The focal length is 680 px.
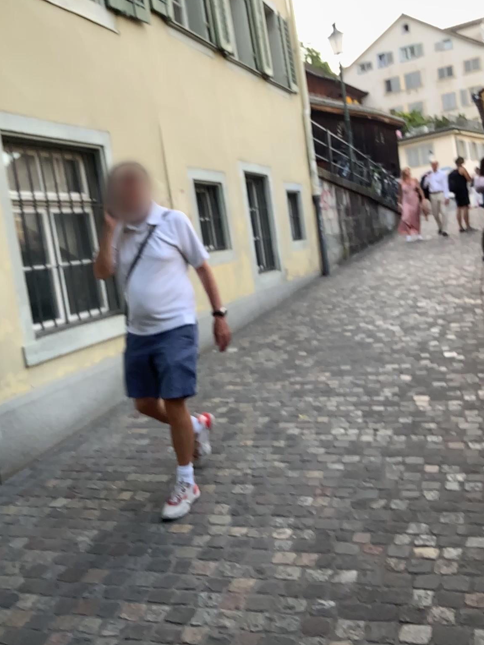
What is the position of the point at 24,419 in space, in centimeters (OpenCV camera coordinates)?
(-135, 60, 427)

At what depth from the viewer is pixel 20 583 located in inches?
115

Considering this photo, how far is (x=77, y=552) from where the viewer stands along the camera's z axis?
123 inches

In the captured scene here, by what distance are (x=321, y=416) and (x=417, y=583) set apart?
197 cm

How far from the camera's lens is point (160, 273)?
3391 millimetres

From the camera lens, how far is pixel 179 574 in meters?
2.82

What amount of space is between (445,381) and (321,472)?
159 cm

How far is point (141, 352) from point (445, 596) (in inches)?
69.4

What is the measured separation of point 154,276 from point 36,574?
1439mm

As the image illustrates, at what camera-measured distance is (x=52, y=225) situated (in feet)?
16.2

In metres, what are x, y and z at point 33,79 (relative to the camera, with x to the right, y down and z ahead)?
(-1.47, -1.71, 4.76)

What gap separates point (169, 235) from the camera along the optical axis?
3.34 meters

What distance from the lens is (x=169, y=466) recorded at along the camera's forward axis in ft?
12.9

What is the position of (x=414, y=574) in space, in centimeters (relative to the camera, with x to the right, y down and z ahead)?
(65, 95, 259)

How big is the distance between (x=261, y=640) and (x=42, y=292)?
3033mm

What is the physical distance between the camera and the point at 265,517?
10.5 ft

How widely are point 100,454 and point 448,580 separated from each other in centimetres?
237

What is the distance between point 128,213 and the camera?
3.38 m
